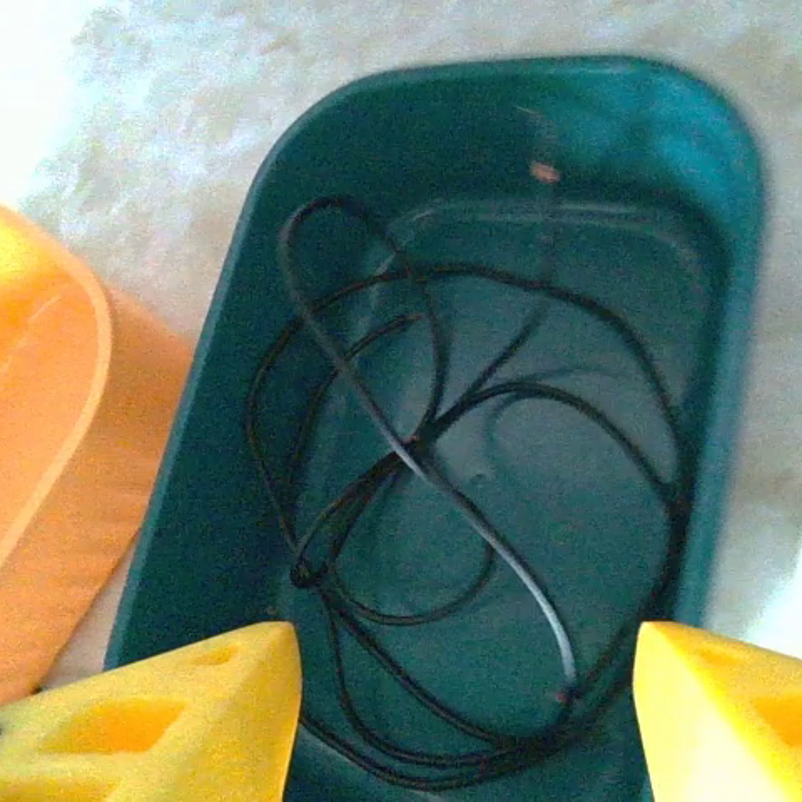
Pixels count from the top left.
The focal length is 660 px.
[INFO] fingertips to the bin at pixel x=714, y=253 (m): 0.17
